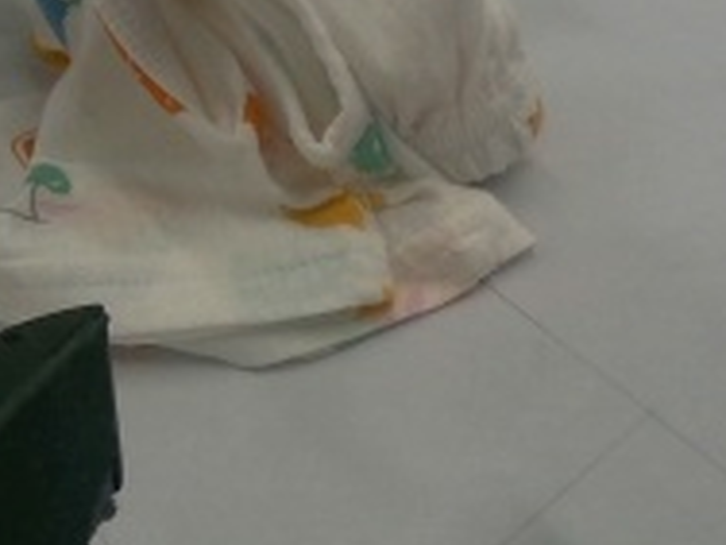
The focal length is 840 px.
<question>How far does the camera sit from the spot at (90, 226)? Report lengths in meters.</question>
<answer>0.175</answer>
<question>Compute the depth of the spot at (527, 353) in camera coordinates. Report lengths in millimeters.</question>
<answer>171</answer>
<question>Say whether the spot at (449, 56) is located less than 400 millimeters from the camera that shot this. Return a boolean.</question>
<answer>true</answer>
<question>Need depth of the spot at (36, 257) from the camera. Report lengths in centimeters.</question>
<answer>17.1</answer>
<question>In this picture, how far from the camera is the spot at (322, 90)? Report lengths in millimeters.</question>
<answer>158</answer>
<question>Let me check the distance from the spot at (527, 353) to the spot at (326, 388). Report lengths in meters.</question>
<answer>0.042</answer>
